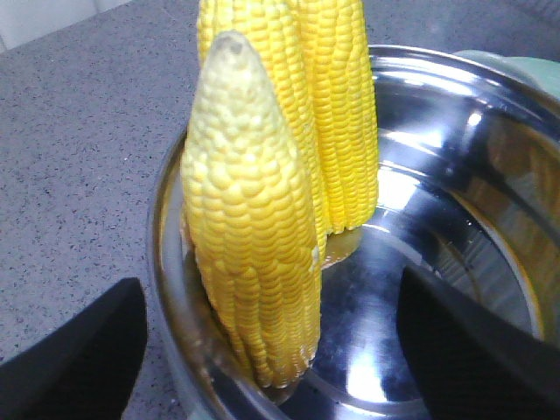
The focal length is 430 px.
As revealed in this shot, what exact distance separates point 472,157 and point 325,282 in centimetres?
12.0

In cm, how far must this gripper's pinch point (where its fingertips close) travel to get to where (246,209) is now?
2.7

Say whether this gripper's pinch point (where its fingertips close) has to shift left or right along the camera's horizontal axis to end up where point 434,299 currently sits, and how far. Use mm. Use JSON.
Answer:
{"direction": "right", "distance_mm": 37}

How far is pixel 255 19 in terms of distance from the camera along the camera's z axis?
162 mm

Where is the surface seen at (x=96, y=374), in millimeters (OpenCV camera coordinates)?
(-31, 33, 78)

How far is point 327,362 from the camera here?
0.24m

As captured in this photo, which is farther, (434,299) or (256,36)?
(256,36)

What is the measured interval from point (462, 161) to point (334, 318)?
128 millimetres

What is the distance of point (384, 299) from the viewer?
261 mm

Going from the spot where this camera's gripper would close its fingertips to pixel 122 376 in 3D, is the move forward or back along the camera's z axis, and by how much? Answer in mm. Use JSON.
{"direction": "back", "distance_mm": 29}

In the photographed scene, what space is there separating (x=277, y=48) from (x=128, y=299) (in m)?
0.11

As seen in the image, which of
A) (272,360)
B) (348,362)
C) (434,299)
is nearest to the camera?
(434,299)

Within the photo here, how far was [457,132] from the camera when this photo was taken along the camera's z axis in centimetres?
26.9

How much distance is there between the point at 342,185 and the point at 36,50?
0.38m

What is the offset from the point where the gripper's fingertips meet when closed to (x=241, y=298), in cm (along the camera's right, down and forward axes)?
(-1.0, 0.8, 3.5)

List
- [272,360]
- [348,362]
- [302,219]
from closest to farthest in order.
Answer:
1. [302,219]
2. [272,360]
3. [348,362]

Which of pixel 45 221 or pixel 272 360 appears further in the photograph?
pixel 45 221

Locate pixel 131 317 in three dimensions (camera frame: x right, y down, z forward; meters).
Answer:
(-0.030, 0.027, 0.096)

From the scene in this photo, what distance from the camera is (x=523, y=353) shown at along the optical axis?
77mm

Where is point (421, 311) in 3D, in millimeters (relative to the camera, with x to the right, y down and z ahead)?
(34, 26, 96)

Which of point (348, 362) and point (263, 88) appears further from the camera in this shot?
point (348, 362)

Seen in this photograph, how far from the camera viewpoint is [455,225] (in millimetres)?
279

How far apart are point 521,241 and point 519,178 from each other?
37mm

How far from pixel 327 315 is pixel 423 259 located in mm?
76

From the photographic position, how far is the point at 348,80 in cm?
20.6

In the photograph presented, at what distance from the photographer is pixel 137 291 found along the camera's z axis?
0.10 meters

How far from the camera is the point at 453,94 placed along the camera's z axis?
0.848 ft
